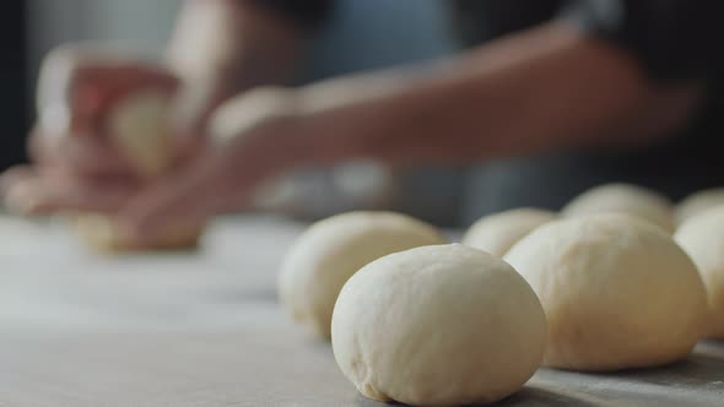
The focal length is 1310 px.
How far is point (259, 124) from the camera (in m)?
0.810
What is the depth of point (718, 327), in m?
0.589
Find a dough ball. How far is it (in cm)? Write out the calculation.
Pixel: (612, 292)
Opposite edges: (514, 245), (701, 334)
Size in pixels = sqrt((701 - 514)^2 + (334 - 245)^2) = 207 px
True size ≈ 8.7 cm
Depth = focal length * true size / size in pixels = 1310 * 8.7 / 207 = 55.1 cm
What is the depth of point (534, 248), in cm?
56.7
